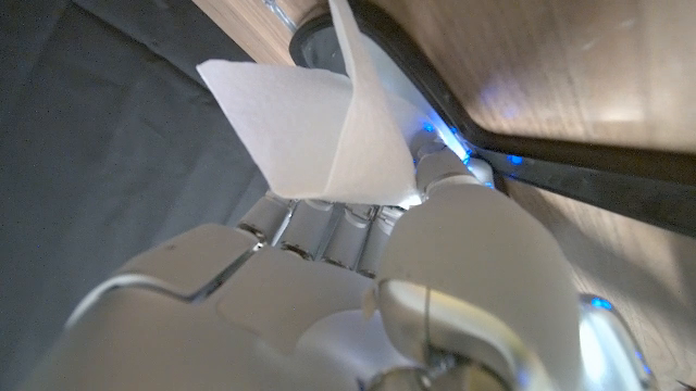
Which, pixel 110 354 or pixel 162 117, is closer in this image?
pixel 110 354

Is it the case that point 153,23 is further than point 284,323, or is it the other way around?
point 153,23

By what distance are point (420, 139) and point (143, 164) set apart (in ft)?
1.496

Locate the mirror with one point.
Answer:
(566,152)

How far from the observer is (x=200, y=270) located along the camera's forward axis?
0.198ft

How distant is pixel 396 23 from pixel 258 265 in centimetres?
8.8

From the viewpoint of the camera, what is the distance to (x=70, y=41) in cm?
32.0

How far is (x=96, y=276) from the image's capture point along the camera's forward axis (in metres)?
0.404

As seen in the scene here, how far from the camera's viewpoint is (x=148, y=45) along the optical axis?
346mm

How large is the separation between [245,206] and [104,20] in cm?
29.8

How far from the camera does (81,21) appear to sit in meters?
0.318

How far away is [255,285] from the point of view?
6.1 centimetres

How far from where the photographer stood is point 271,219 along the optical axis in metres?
0.096

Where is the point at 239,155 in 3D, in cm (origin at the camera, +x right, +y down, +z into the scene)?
(-19.9, -7.9, 42.7)

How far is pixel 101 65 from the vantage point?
336 mm

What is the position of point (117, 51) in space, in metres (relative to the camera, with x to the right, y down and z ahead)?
(-0.328, -0.197, 0.338)

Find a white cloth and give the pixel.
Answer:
(327, 130)

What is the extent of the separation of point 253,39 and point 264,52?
1.8cm

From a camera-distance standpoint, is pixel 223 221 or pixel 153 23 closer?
pixel 153 23
